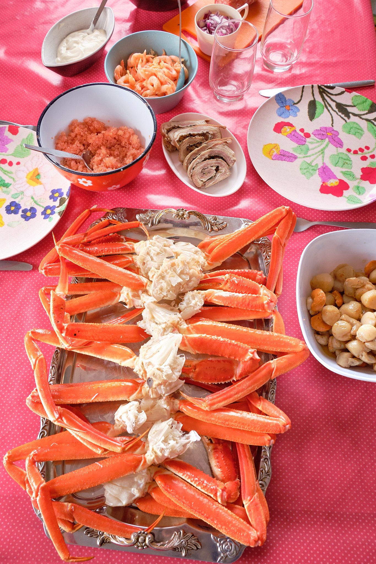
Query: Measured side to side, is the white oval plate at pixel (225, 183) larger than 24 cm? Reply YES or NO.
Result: NO
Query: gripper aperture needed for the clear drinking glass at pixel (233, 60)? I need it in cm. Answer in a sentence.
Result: The width across the clear drinking glass at pixel (233, 60) works out to 6.7 cm.
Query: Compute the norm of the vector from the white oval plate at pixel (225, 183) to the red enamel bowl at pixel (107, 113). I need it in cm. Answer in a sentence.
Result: The distance from the white oval plate at pixel (225, 183) to the red enamel bowl at pixel (107, 113) is 20.1 cm.
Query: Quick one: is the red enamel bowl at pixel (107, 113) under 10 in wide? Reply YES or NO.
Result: YES
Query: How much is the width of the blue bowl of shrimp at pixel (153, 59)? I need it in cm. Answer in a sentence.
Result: The width across the blue bowl of shrimp at pixel (153, 59) works out to 13.6 cm.
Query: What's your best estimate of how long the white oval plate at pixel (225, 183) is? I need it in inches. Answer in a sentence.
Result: End to end, the white oval plate at pixel (225, 183) spans about 5.6 in.
